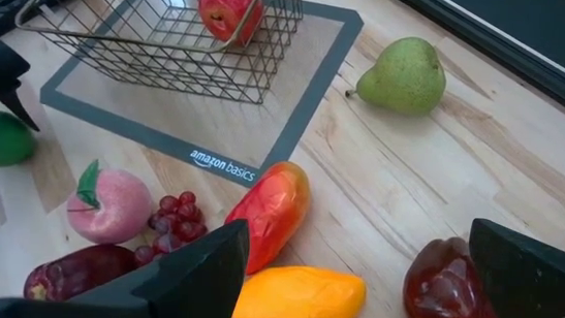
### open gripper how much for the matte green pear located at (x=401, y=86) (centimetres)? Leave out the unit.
7.7

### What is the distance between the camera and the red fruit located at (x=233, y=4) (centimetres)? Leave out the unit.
39.5

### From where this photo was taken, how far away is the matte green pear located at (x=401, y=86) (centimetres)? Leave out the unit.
34.1

